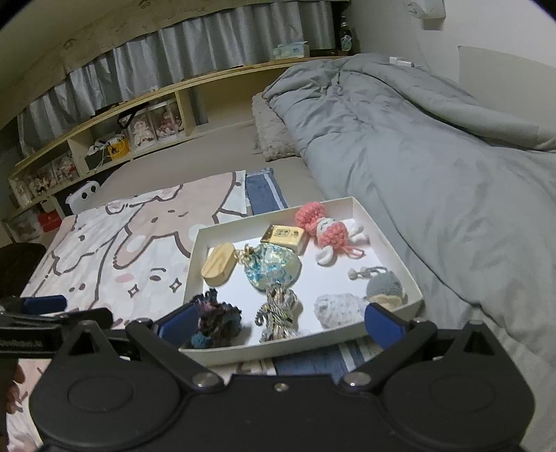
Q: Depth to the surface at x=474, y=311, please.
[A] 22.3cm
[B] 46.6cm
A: A
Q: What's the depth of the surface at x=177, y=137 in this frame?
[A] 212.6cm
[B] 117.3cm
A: B
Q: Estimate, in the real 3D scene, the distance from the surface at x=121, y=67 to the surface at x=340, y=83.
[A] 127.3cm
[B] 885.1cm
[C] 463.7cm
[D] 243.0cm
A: A
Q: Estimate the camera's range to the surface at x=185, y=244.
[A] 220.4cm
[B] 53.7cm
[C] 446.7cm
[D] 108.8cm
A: B
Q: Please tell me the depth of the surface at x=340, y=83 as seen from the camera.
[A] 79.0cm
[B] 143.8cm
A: A
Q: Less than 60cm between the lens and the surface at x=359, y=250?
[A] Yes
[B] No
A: A
